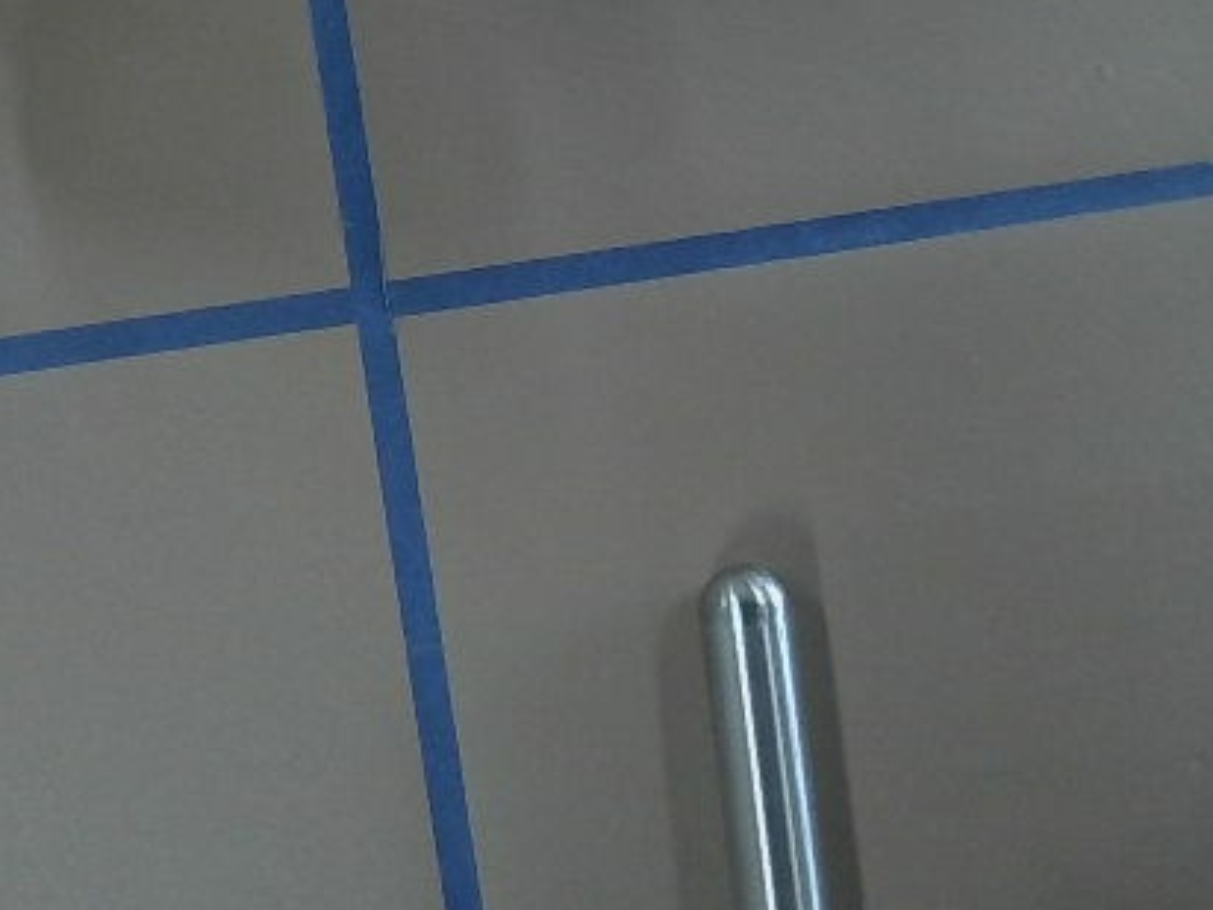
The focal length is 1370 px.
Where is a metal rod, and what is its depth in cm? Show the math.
Location: (746, 602)
Edge pixels: (728, 806), (809, 796)
Span in pixels = sqrt((809 - 728)^2 + (806 - 796)^2) = 82 px
True span: about 2.2 cm
Depth = focal length * true span / span in pixels = 1370 * 2.2 / 82 = 36.8 cm
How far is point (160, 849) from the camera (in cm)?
36.0
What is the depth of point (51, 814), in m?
0.358
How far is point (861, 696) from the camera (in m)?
0.372
